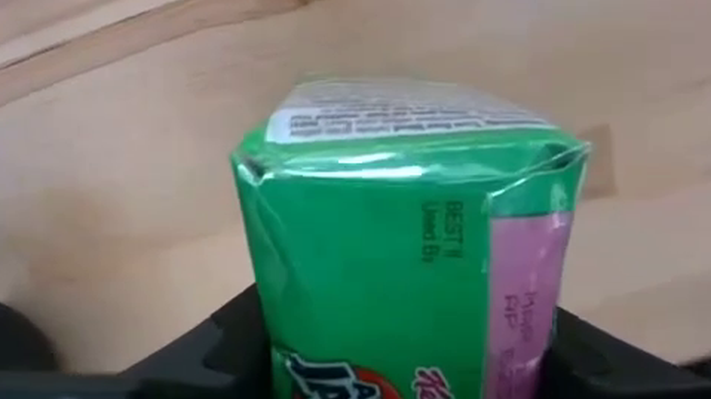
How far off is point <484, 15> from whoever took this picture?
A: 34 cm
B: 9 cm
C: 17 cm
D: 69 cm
C
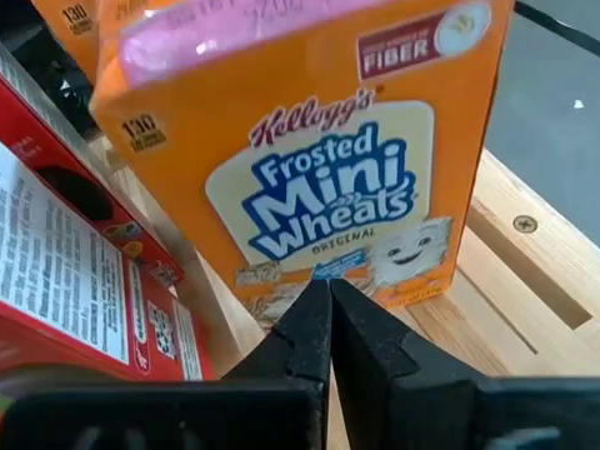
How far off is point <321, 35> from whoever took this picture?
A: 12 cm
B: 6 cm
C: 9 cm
B
